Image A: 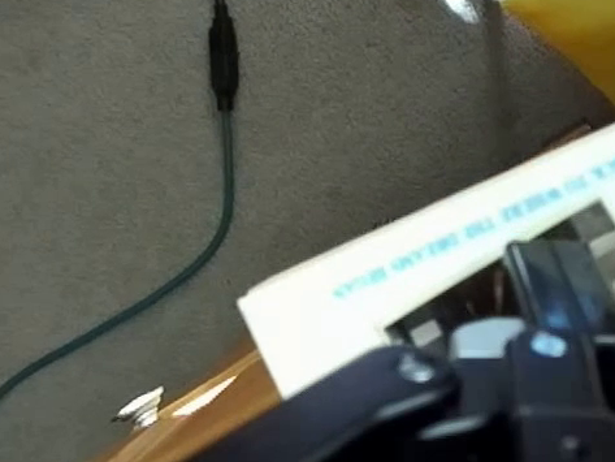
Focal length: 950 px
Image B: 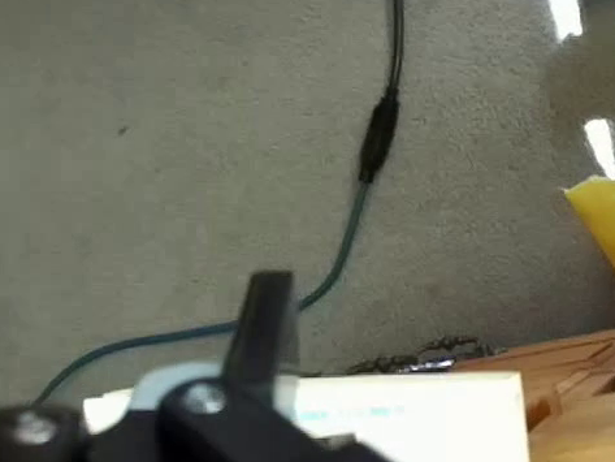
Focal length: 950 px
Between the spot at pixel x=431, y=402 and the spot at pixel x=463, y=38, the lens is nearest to the spot at pixel x=431, y=402.
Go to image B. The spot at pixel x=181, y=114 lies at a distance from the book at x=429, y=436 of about 993 mm.
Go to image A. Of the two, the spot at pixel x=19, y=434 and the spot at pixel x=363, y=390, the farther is the spot at pixel x=19, y=434.
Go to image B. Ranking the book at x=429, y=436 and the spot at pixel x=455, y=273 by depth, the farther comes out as the spot at pixel x=455, y=273.
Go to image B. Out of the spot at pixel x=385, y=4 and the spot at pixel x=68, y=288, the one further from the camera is the spot at pixel x=68, y=288.
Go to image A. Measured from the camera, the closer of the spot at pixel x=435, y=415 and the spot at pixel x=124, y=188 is the spot at pixel x=435, y=415.
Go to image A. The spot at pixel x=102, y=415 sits 1086 mm from the camera.
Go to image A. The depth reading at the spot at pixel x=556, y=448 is 97 mm.
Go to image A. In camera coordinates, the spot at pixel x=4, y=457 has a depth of 1132 mm.
